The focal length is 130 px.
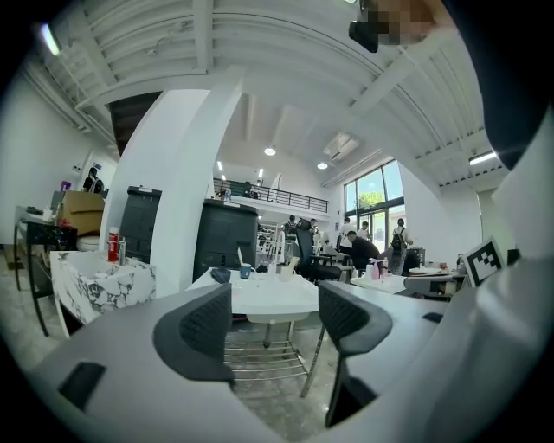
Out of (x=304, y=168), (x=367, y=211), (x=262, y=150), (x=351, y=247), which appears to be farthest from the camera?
(x=304, y=168)

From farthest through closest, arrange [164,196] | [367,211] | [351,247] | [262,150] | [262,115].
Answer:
[262,150] > [367,211] > [262,115] > [351,247] > [164,196]

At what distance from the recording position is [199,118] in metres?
0.742

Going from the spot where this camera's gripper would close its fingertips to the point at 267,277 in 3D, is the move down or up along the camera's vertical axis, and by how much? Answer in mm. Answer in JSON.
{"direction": "down", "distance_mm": 329}

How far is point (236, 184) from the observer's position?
19.812 ft

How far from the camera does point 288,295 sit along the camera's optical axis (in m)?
0.634

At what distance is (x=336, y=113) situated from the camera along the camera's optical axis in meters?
1.286

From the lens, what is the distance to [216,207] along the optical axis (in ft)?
3.287

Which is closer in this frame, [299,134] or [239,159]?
[299,134]

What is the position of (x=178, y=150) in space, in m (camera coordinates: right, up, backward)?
(-0.656, 0.479, -0.685)

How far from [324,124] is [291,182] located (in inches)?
122.07

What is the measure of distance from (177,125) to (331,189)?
289.23 inches

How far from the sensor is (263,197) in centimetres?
631.9

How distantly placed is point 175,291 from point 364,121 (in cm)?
251.8

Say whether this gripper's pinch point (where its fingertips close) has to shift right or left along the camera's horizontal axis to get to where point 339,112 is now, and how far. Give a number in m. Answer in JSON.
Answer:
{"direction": "right", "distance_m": 0.766}

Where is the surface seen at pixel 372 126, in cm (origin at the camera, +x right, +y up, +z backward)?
(127.0, 127.1, -128.4)

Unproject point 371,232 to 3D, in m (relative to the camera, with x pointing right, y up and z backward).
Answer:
(4.038, -0.453, -4.886)

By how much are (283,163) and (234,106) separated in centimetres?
559.5

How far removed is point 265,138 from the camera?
17.789 ft

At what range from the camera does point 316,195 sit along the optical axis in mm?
6926

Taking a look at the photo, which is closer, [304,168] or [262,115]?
[262,115]

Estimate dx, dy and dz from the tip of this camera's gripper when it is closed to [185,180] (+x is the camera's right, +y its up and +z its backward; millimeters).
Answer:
(-570, 308, -577)

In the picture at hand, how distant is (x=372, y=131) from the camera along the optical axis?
1.359m

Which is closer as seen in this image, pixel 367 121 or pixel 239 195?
pixel 367 121

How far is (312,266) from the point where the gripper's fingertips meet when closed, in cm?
151.6

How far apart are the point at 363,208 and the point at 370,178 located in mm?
1408

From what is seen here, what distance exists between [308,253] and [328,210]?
597.8 centimetres
